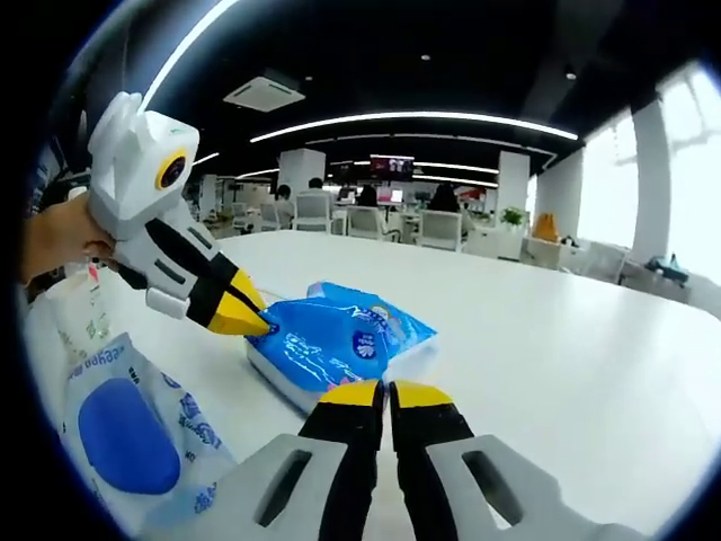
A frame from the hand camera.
what is distance of the point at column 245, row 222 to the camera
I need it in m.
That's 3.90 m.
What's the depth of the point at column 448, row 170 in this frame (m)?
Roughly 4.61 m from the viewpoint.
Check if the point at column 263, row 397 is closer to camera than the point at column 451, row 153. Return a boolean.
true
Tell me: the point at column 256, row 106 or the point at column 442, row 355, which is nearer the camera?
That would be the point at column 442, row 355.
The point at column 448, row 170 to the point at column 256, row 106, how far (m)?
Best guess: 3.89 m.
In this photo, does the point at column 439, row 325 lie less than 0.1 m from the point the shot was taken from? Return a boolean.
false
